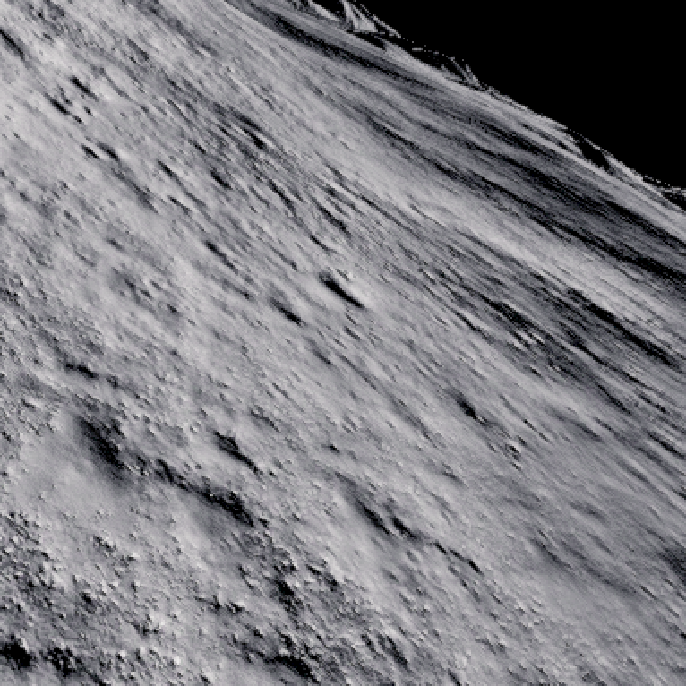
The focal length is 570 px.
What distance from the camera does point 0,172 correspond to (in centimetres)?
1092

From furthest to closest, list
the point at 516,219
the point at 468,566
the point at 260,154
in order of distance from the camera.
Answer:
the point at 516,219
the point at 260,154
the point at 468,566

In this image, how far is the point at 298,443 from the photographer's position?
9283 mm

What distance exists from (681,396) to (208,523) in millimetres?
22921

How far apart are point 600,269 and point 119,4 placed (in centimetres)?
3162

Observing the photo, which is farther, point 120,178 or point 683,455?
point 683,455

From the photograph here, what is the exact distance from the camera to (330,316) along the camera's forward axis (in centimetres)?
1413

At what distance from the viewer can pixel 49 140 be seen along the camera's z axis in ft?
43.6

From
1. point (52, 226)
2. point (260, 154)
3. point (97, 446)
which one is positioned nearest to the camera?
point (97, 446)

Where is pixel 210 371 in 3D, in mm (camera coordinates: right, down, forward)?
(-2256, 523, 9618)

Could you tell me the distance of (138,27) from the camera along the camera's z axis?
29313 mm

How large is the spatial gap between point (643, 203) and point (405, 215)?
61839 mm

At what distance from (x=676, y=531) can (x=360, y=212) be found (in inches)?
627

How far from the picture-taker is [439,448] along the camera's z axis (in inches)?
459

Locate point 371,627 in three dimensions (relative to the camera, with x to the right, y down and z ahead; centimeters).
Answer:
(36, 364, 693)

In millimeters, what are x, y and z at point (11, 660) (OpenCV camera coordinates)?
(-2863, 2737, 4524)

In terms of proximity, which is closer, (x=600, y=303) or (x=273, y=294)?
(x=273, y=294)

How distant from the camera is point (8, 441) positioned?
6264 millimetres

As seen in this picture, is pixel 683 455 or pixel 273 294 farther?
pixel 683 455

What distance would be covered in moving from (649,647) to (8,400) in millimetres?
10861

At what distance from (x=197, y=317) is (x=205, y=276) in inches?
70.1

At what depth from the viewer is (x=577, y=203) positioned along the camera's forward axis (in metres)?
55.8

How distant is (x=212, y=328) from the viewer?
1077cm
